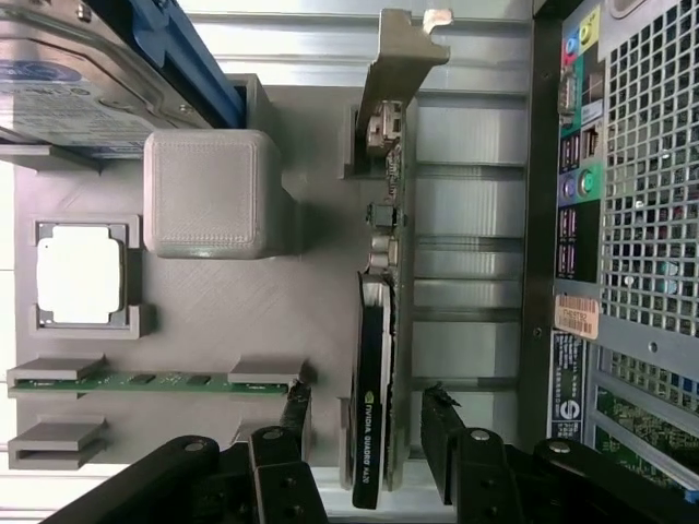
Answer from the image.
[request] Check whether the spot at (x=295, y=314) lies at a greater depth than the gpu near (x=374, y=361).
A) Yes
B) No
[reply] A
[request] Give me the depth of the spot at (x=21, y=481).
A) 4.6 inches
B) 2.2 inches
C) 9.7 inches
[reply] C
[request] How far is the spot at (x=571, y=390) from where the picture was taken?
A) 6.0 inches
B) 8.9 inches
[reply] B
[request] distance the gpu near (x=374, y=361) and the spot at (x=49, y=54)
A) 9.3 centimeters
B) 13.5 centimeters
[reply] B
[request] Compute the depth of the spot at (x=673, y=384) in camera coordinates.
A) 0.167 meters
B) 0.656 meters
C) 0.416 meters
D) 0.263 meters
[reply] A
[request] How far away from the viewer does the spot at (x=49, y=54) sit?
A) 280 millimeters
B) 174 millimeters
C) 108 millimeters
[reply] C
